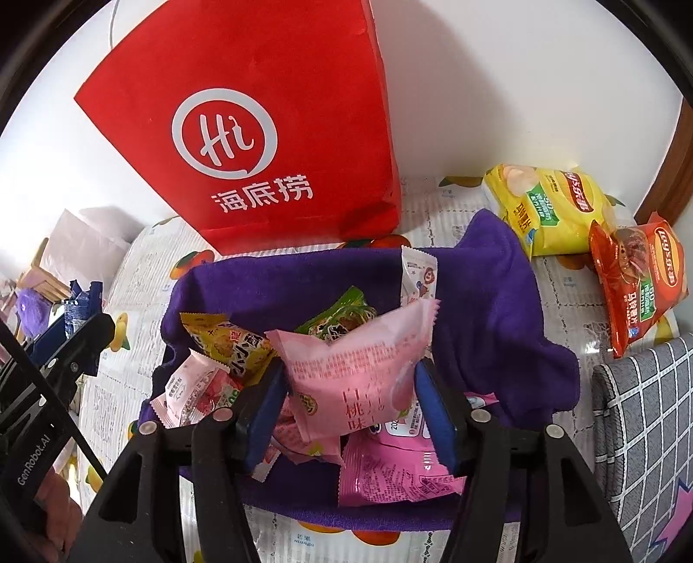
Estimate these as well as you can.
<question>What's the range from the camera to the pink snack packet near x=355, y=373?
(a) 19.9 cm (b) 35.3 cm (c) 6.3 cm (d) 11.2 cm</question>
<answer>d</answer>
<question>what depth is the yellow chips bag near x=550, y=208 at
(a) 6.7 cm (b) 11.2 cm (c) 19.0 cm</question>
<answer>c</answer>
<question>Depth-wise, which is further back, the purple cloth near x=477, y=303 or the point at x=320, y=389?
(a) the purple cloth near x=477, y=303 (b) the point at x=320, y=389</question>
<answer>a</answer>
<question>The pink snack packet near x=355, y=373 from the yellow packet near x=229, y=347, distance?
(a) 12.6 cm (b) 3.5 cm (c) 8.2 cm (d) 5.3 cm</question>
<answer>a</answer>
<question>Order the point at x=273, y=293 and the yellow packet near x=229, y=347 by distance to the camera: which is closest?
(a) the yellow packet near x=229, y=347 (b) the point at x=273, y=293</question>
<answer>a</answer>
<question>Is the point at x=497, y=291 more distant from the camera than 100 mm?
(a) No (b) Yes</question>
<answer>b</answer>
